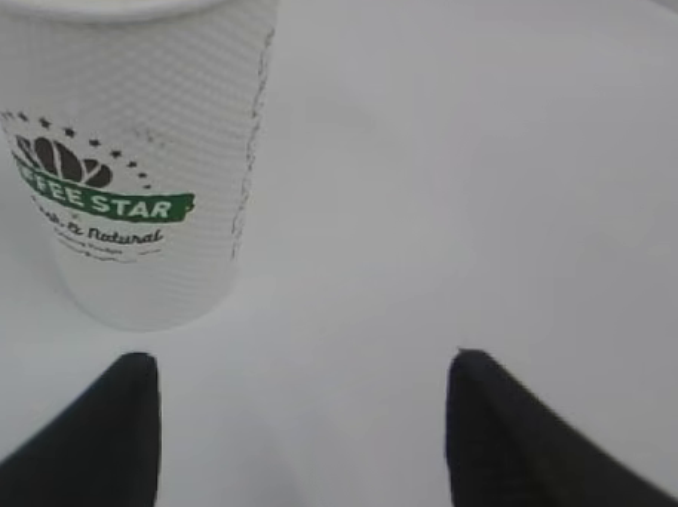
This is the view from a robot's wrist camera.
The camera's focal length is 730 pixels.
Compared with the fingertips, the paper cup at <129, 105> sits off to the side by 0.037 m to the left.
The paper cup at <129, 105> lies ahead of the gripper tips, along the gripper axis, by 0.054 m.
To line the gripper up with the paper cup at <129, 105> in its own frame, it must move 0.038 m up.
